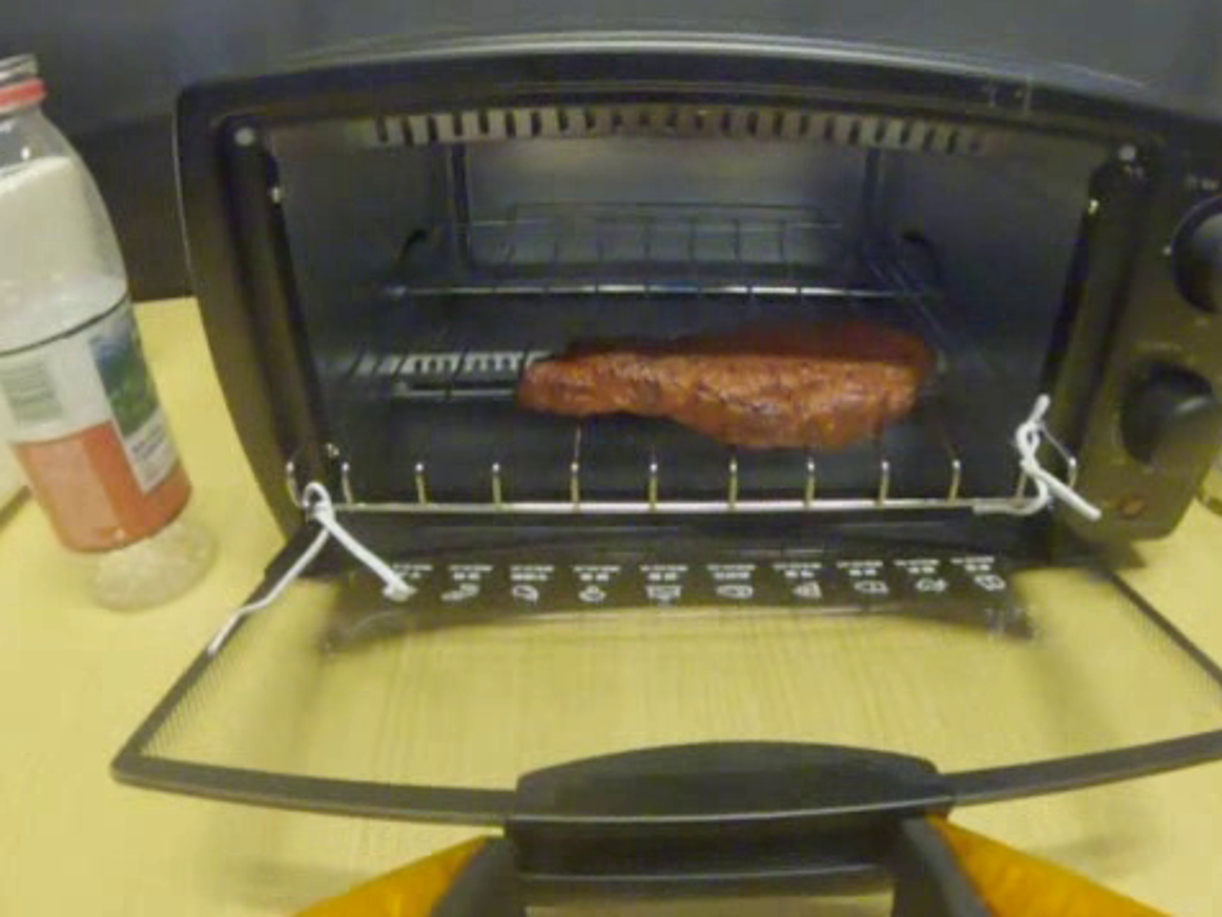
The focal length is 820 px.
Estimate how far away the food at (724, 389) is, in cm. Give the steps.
Real size ≈ 14.7 cm
Edge pixels: (520, 402), (927, 378)
Apparent size = √((927 - 520)² + (402 - 378)²) = 408 px
Distance from the camera = focal length · real size / apparent size = 820 · 14.7 / 408 = 29.5 cm
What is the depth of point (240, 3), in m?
0.408
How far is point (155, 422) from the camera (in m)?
0.268
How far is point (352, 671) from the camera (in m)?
0.250
